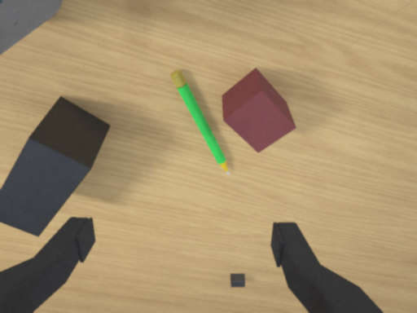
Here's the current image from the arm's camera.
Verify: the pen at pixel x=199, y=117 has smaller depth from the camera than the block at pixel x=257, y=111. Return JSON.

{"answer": false}

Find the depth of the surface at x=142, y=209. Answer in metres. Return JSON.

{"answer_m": 0.339}

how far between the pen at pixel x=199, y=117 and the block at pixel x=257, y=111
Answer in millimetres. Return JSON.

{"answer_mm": 56}

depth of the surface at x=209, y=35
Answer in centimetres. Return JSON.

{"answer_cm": 21.7}

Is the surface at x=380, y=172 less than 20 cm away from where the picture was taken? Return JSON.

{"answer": false}

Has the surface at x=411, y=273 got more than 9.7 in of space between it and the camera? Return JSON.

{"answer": true}

